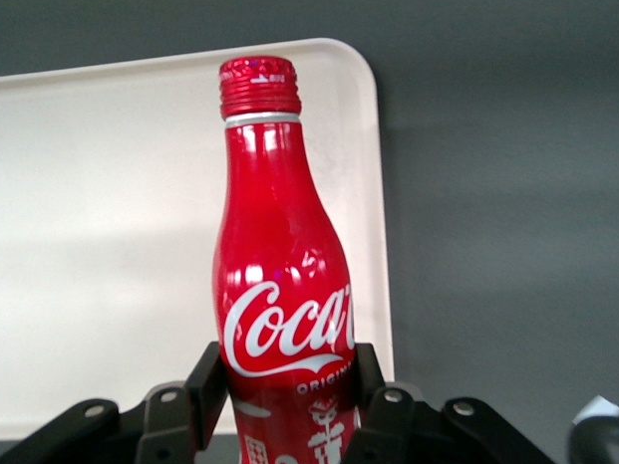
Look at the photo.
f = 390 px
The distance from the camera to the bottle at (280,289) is 116 mm.
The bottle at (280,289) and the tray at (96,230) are 220 mm apart.
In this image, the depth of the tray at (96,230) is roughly 278 mm.
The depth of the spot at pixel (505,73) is 243 mm.
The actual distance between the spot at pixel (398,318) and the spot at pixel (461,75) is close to 169 mm.
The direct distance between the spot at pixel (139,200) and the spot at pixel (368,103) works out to 173 mm.
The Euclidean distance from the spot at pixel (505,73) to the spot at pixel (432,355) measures 198 mm.
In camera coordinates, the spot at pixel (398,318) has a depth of 274 mm.
